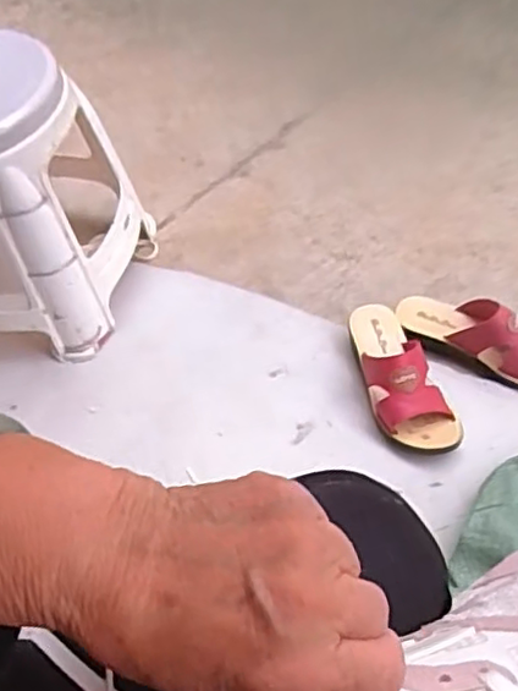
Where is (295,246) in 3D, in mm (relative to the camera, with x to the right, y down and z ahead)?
(55, -141, 1138)

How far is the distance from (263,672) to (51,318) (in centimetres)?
86.0

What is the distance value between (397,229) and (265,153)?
28.6cm

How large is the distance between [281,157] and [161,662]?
3.767ft

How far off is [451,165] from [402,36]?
48.6 cm

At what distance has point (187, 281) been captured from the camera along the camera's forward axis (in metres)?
1.126

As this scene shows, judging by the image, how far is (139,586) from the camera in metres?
0.223

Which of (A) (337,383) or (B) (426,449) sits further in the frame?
(A) (337,383)

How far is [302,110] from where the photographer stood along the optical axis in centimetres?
137.7

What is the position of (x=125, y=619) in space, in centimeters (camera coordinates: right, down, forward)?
(-4.0, 8.3, 22.0)

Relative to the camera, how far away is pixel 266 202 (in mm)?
1214

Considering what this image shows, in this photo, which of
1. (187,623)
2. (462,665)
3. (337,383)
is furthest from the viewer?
(337,383)

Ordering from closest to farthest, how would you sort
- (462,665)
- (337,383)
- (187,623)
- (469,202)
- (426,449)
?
(187,623)
(462,665)
(426,449)
(337,383)
(469,202)

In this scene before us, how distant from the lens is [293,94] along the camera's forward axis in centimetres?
142.1

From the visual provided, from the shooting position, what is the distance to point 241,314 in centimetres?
108.5

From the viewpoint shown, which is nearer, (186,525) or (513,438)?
(186,525)

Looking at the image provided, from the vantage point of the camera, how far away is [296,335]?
1.030 metres

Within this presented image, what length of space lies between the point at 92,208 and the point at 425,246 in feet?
1.728

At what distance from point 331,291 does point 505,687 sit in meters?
0.847

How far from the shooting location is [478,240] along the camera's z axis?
1111 millimetres

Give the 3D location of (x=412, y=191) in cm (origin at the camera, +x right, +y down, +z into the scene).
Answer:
(23.7, -23.0, 119.1)

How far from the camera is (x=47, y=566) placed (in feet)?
0.740

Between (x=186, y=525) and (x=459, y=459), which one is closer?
(x=186, y=525)
